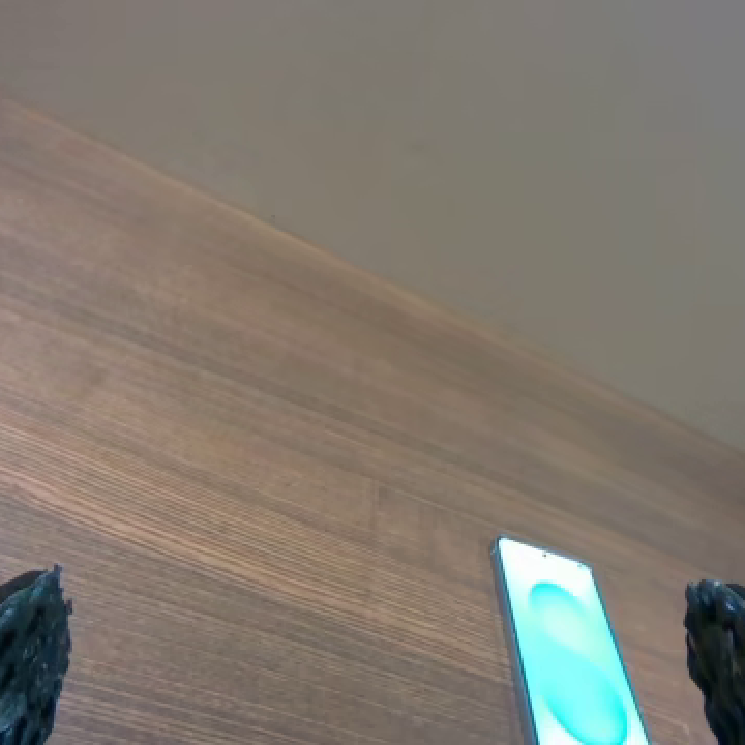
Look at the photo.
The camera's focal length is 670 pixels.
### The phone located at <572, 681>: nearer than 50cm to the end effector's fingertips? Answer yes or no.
Yes

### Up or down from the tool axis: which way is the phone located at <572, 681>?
Down

